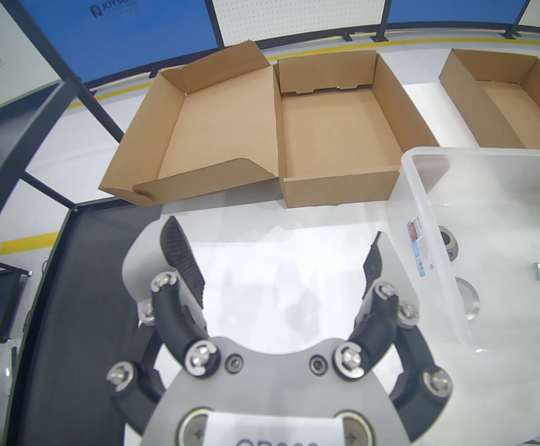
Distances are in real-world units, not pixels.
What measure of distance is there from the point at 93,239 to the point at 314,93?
68.9 cm

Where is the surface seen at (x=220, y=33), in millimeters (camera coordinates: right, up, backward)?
(-266, 1135, -1136)

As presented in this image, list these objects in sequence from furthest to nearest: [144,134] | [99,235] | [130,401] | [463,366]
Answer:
[99,235] > [144,134] > [463,366] > [130,401]

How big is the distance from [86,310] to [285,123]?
61.4cm

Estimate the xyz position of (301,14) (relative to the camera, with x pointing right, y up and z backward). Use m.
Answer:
(0.210, 1.219, -1.090)

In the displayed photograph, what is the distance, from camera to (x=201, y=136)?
1.071 ft

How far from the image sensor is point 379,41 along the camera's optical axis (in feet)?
4.039

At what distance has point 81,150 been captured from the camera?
101.2 centimetres

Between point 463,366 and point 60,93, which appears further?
point 60,93

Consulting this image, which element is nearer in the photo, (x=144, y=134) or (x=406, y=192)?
(x=406, y=192)

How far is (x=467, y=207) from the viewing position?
0.274 m

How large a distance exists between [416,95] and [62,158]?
5.001 feet

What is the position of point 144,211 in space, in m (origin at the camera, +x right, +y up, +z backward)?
(-0.347, 0.039, -0.572)

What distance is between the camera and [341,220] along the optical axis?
0.281 m

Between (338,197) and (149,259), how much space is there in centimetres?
24.9

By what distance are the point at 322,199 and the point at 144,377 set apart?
263 mm

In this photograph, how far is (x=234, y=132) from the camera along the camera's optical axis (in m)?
0.308

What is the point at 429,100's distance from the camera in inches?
14.95

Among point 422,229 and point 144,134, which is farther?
point 144,134

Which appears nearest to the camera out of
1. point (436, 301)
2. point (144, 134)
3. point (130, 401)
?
point (130, 401)

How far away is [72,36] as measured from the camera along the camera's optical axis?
3.450ft

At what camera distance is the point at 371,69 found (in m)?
0.378

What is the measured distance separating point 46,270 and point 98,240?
165 mm
